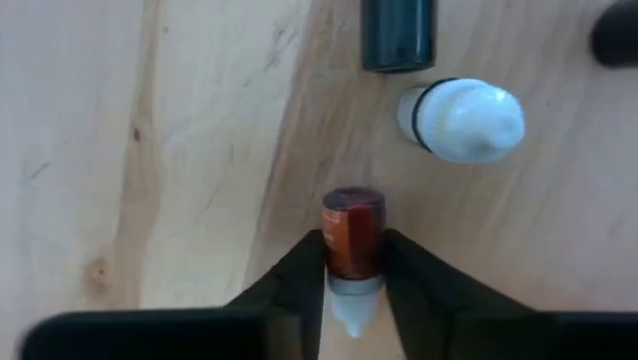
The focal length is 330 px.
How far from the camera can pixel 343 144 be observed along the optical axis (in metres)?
0.10

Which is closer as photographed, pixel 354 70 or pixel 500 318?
pixel 500 318

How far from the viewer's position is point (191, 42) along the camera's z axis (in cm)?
9.9

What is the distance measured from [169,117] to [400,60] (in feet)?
0.24

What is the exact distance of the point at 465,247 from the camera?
11.0 centimetres

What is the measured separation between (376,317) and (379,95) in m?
0.08

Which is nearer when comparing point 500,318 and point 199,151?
point 500,318

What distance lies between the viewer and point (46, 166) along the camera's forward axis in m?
0.12

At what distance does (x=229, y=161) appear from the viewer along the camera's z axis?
109 mm

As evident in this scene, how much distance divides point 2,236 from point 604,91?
0.692ft

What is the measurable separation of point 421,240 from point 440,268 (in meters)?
0.04

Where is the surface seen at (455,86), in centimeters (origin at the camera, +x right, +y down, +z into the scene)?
(3.1, -2.1, 7.4)

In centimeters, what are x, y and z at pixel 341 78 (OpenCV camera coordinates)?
(0.7, -3.0, 9.8)

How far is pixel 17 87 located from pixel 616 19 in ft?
0.59

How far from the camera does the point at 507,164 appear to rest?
0.330ft

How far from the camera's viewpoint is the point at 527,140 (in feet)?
0.32

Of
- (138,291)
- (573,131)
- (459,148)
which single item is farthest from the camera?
(138,291)

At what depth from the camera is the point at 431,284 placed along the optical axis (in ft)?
0.22

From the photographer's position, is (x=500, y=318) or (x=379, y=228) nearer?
(x=500, y=318)

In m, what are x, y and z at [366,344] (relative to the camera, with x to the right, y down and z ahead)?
(0.019, 0.064, 0.126)

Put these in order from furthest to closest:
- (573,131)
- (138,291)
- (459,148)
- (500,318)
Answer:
(138,291) → (573,131) → (459,148) → (500,318)

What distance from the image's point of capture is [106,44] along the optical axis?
0.10 m

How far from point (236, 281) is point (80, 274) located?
0.06 meters
